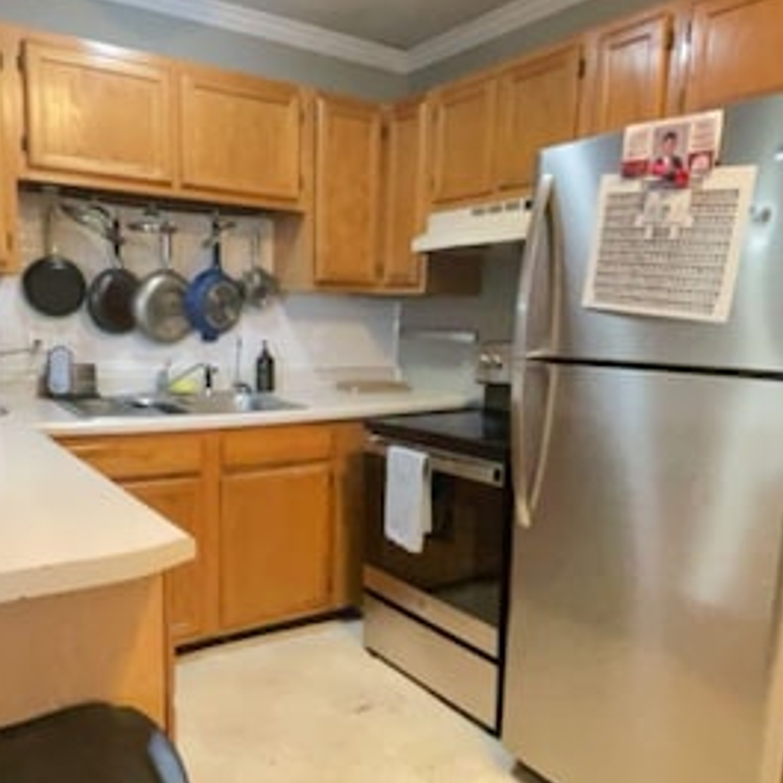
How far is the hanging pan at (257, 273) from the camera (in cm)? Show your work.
Edge pixels: (251, 228), (266, 305)
Physical size ≈ 34.8 cm
Size in pixels = √((266 − 251)² + (305 − 228)²) = 78 px
Focal length ≈ 780 px
Distance = focal length × physical size ÷ size in pixels = 780 × 34.8 ÷ 78 = 348.0 cm
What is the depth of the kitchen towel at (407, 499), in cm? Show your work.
Edge pixels: (408, 447), (406, 552)
Physical size ≈ 35.6 cm
Size in pixels = √((408 − 406)² + (552 − 447)²) = 105 px
Distance = focal length × physical size ÷ size in pixels = 780 × 35.6 ÷ 105 = 264.5 cm
